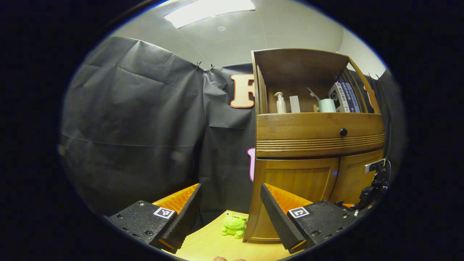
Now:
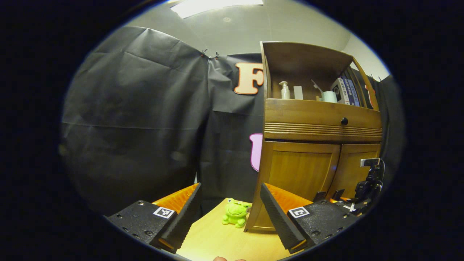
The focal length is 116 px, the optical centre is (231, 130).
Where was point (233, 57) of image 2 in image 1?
[228, 69]
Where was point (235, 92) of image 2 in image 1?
[231, 106]
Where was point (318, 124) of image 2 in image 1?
[314, 138]
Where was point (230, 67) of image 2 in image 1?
[225, 79]
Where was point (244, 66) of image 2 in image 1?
[239, 77]
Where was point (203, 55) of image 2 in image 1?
[198, 68]
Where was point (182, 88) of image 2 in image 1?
[177, 104]
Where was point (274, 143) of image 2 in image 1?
[267, 161]
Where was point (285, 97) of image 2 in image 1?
[280, 109]
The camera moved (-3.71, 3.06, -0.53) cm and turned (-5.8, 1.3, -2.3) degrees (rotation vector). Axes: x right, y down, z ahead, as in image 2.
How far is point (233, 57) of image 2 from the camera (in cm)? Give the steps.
Match in image 1: (228, 69)
Lens distortion: too large to triangulate
Estimated depth ~ 86.2 cm
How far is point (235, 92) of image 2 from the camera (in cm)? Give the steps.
Match in image 1: (231, 106)
Lens distortion: too large to triangulate
Estimated depth ~ 79.9 cm
